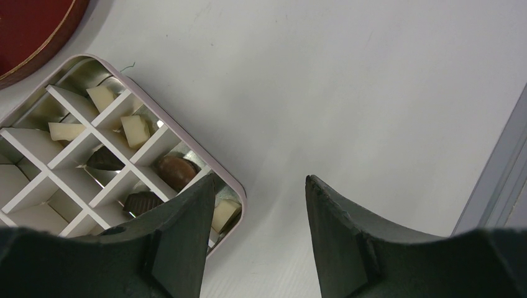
What's the approach distance from the fingertips to the red plate at (39, 22)? -> About 17.1 centimetres along the axis.
Is the target, the red plate at (39, 22), left or right of where the fingers are? -> Left.
